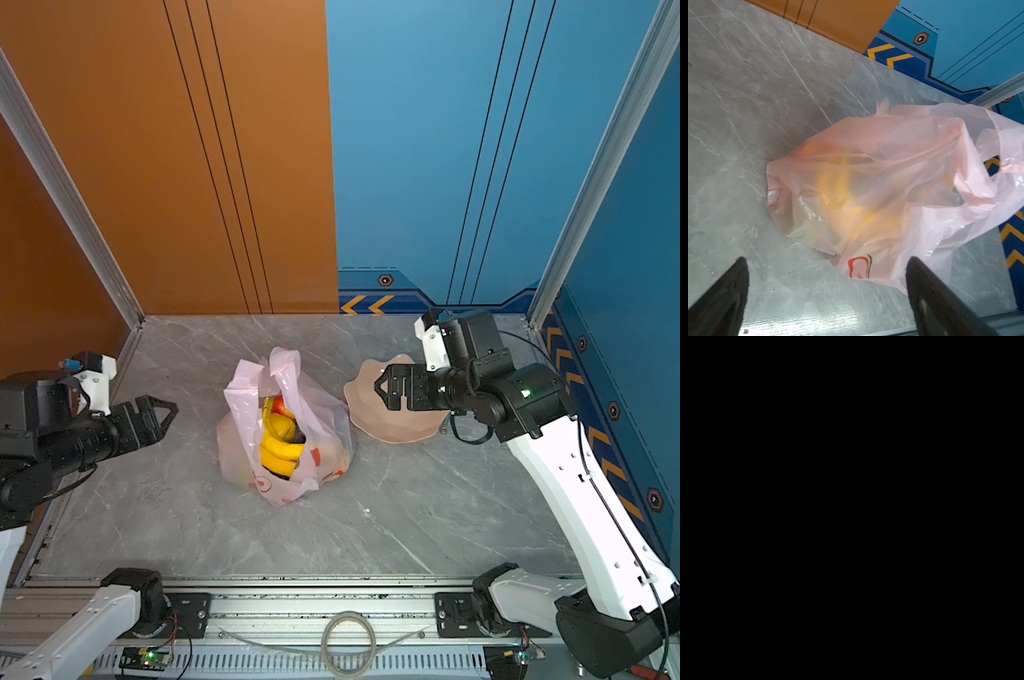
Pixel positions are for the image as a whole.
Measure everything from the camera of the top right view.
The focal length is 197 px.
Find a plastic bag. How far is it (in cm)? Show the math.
Pixel: (889, 180)
Endpoints: (815, 248), (1020, 124)
Size in pixels = √((1020 - 815)² + (248 - 124)²) = 240 px
Actual size ≈ 29.5 cm
Depth = focal length × actual size / size in pixels = 197 × 29.5 / 240 = 24.2 cm
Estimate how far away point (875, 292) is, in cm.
43.4
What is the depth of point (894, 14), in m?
0.56
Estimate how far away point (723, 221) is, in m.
0.35
